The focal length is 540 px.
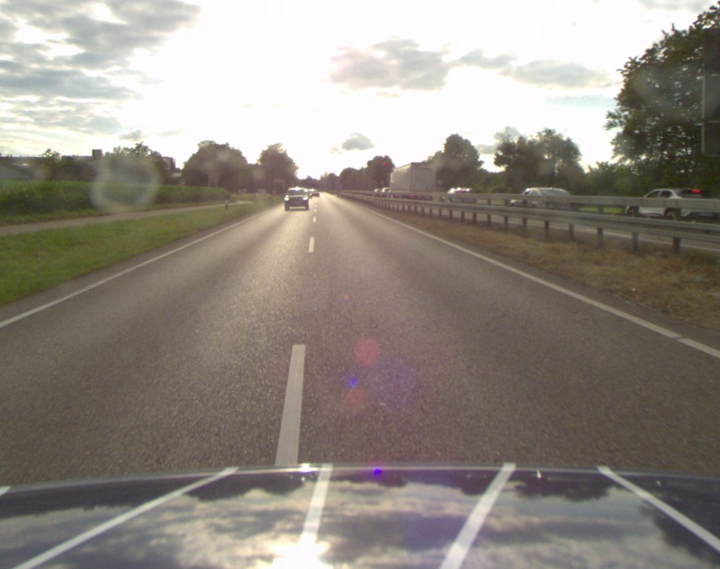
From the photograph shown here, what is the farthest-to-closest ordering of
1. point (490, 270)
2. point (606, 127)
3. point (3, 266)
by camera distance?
point (606, 127) > point (3, 266) > point (490, 270)

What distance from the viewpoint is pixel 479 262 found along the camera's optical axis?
458 inches

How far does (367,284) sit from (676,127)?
25997 millimetres

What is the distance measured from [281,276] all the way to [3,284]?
547cm

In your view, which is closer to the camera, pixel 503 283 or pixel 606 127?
pixel 503 283

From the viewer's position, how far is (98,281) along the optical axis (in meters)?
9.99

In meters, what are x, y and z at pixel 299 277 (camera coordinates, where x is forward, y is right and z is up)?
(10.25, -1.19, 0.17)

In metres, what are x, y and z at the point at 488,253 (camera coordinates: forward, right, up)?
(12.91, 2.95, 0.80)

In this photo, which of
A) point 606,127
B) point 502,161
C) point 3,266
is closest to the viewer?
point 3,266

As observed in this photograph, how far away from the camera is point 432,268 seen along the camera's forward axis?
10818 mm

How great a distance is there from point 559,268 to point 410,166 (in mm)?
42968

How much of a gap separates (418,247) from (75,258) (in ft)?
29.4

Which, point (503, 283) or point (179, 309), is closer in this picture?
point (179, 309)

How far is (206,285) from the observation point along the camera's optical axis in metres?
9.49

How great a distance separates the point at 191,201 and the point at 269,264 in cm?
4637

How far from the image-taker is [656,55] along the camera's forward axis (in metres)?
27.7

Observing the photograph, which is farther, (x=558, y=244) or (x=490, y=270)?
(x=558, y=244)

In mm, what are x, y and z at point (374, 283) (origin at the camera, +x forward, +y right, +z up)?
(9336, 202, 63)

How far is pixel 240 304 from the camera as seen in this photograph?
7889 millimetres

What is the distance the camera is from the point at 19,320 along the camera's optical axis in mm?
7071

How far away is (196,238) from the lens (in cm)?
1822

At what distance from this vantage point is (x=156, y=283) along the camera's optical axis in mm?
9739

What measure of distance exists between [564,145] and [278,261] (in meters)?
38.8
